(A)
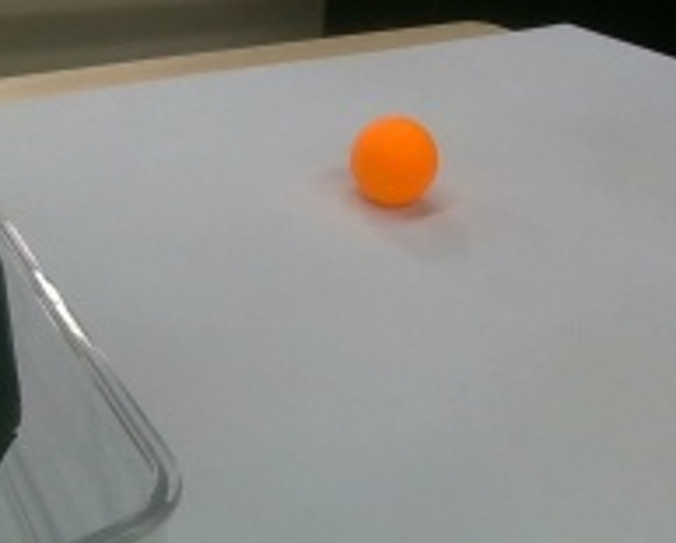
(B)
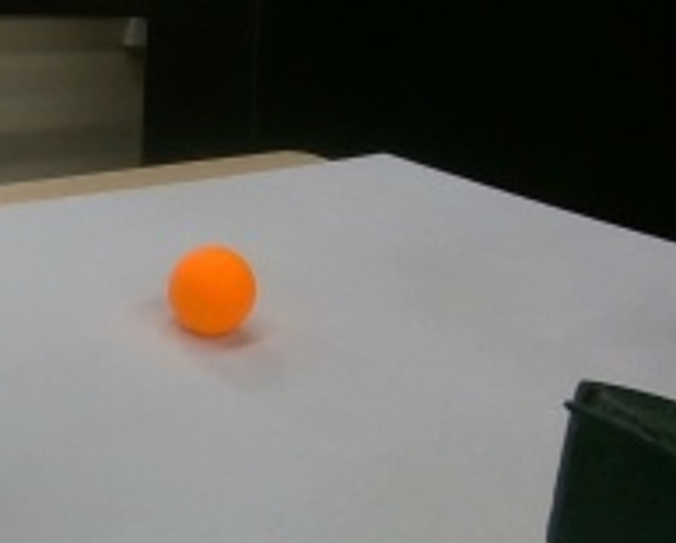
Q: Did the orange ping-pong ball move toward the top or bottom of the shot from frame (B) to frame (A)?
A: top
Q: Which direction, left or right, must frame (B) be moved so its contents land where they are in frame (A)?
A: right
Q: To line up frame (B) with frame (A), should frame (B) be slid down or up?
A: up
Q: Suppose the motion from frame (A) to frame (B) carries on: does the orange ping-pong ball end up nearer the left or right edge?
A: left
